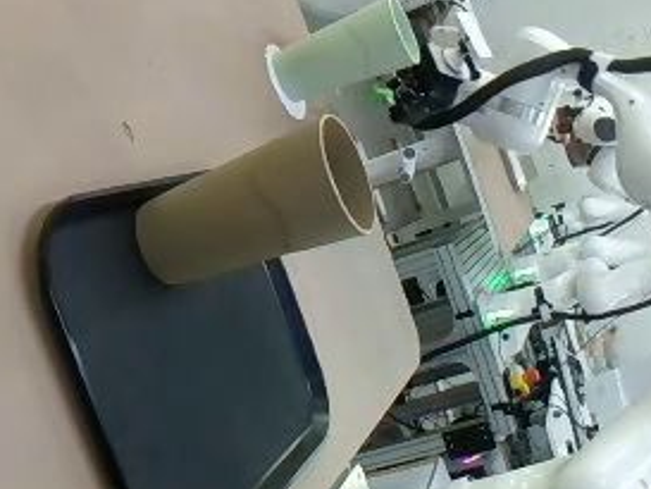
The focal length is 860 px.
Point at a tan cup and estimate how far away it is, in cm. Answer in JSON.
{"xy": [296, 194], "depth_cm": 54.9}
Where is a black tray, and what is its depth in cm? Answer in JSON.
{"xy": [201, 380], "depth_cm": 64.1}
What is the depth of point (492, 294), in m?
2.63
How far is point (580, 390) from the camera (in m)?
2.83
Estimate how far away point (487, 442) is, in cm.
260.1
